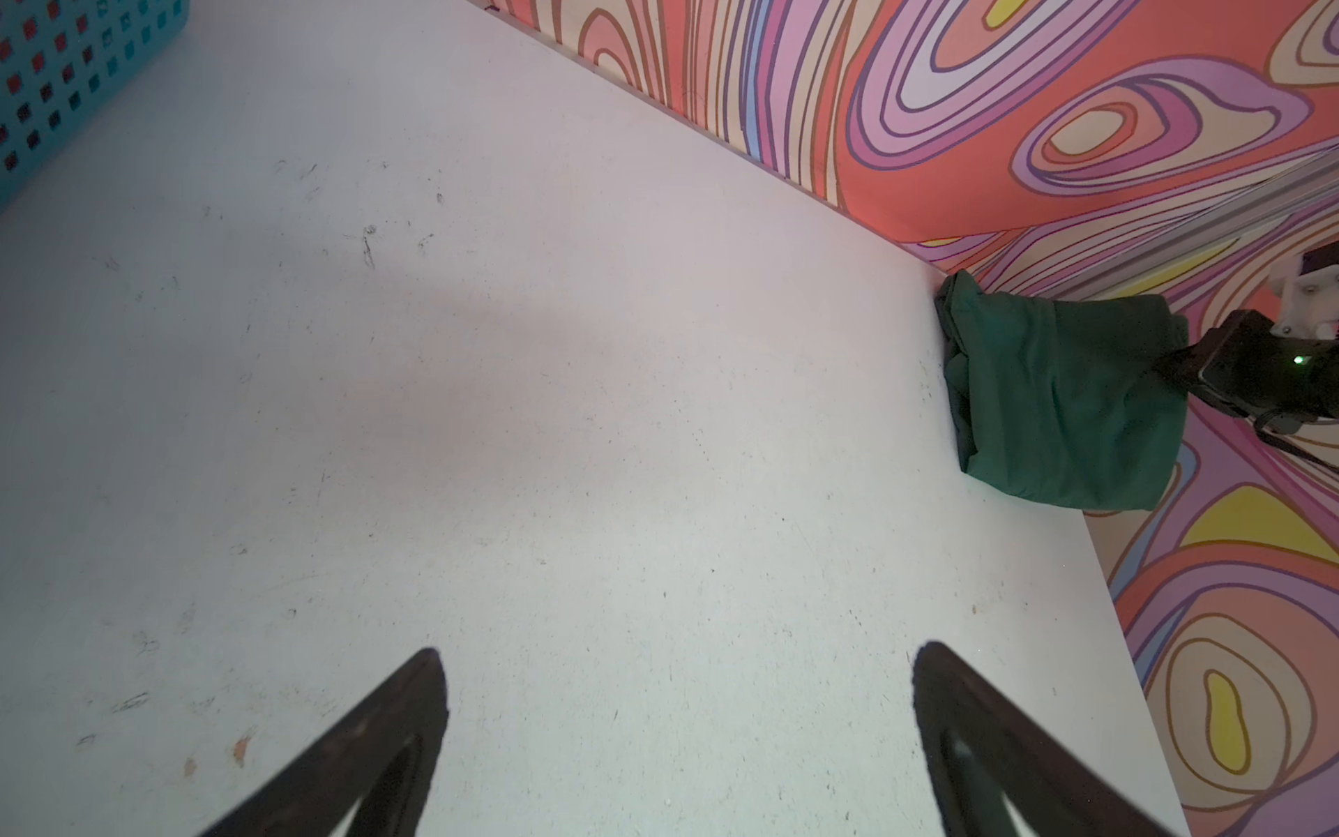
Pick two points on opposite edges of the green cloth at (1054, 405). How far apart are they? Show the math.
Physical size ≈ 22.8 cm
Edges: (1043, 502), (1067, 302)
Size in pixels = √((1067 − 1043)² + (502 − 302)²) = 201 px
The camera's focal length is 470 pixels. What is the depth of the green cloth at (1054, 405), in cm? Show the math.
Depth = focal length × physical size ÷ size in pixels = 470 × 22.8 ÷ 201 = 53.3 cm
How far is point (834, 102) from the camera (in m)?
0.446
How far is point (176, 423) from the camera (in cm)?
17.7
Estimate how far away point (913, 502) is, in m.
0.416
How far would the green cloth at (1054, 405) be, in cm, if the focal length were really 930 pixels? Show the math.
Depth = focal length × physical size ÷ size in pixels = 930 × 22.8 ÷ 201 = 105.5 cm
